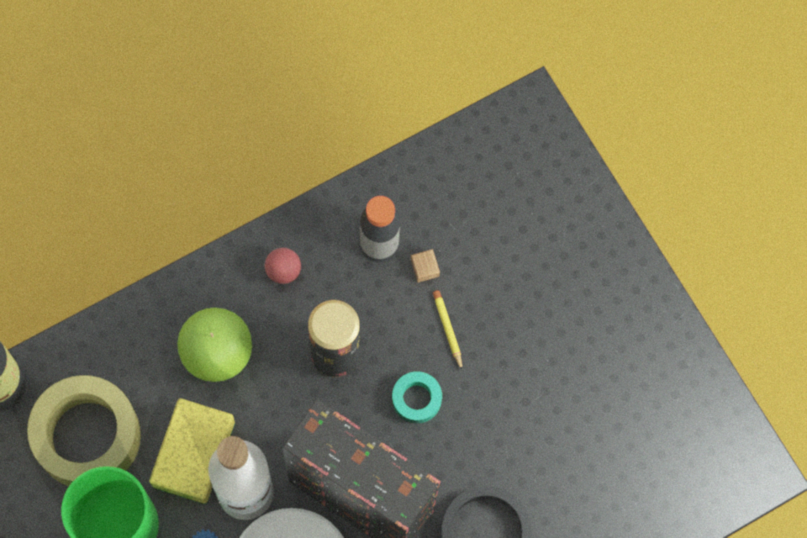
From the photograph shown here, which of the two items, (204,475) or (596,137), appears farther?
(596,137)

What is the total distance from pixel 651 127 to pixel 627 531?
97.9 cm

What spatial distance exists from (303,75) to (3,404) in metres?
0.992

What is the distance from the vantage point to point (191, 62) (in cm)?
291.0

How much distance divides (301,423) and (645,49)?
1244 millimetres

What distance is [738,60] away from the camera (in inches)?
115.41

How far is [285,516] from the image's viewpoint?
2.039 metres

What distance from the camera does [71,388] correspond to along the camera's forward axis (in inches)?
80.62

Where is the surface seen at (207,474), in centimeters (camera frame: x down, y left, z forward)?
(21.9, 21.0, 203.6)

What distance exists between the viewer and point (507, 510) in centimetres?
207.0

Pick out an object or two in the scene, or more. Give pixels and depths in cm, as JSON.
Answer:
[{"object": "can", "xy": [334, 338], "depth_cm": 198.2}]

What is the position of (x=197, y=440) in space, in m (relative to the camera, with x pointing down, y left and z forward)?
(0.184, 0.221, 2.046)

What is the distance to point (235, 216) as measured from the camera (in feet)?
9.323

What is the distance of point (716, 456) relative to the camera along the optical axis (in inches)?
82.37

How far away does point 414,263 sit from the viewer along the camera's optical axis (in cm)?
212.8

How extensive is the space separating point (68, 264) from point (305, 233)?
2.509 ft

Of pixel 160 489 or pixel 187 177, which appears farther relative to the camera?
pixel 187 177
